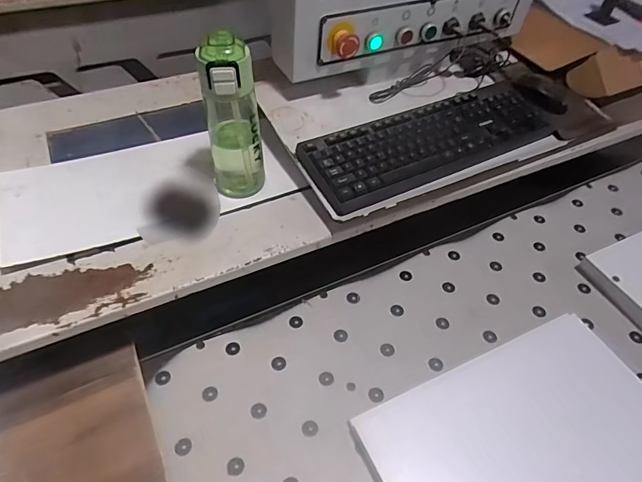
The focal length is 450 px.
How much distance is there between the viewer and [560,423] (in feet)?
2.131

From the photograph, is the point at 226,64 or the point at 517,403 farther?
the point at 517,403

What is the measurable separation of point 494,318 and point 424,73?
0.453 m

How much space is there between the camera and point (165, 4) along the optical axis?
103.5cm

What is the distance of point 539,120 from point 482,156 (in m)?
0.145

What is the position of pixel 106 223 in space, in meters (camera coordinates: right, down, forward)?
(-0.299, -0.024, 0.626)

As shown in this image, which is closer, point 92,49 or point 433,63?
point 433,63

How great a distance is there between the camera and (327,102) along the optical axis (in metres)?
0.767

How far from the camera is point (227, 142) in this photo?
631 millimetres

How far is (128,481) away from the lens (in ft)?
1.733

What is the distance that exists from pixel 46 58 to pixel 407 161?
0.883 metres

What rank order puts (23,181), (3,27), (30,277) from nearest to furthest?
(30,277) → (23,181) → (3,27)

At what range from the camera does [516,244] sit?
2.680 feet

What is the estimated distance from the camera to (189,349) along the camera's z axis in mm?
642

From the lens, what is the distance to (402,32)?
0.729 metres

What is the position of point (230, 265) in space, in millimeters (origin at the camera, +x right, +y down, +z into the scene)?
(-120, 32, 597)

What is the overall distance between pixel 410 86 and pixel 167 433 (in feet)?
2.267

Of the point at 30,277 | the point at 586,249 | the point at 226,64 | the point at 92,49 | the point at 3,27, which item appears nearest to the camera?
the point at 226,64

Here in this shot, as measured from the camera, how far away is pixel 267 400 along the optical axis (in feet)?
1.964

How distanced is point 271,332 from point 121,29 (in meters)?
0.837

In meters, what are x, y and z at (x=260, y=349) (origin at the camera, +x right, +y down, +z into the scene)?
(-0.086, 0.155, 0.646)

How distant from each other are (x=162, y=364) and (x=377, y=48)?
0.585 metres

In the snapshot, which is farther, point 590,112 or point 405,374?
point 590,112
